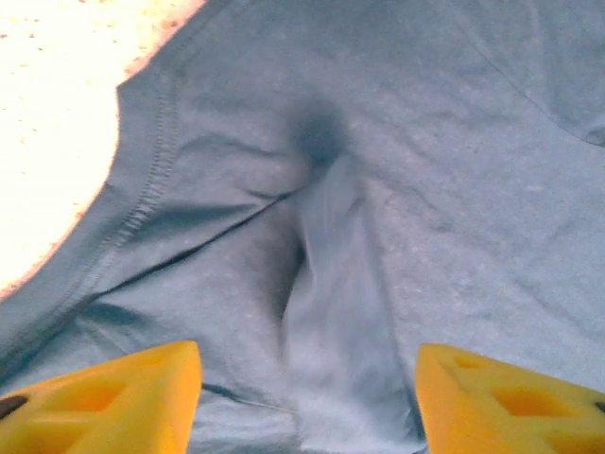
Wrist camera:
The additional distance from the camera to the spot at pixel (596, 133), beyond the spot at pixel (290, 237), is 3 cm.
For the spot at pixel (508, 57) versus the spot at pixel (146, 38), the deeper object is the spot at pixel (508, 57).
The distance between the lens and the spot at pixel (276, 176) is 19 cm.
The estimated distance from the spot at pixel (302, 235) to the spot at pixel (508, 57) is 16 cm.
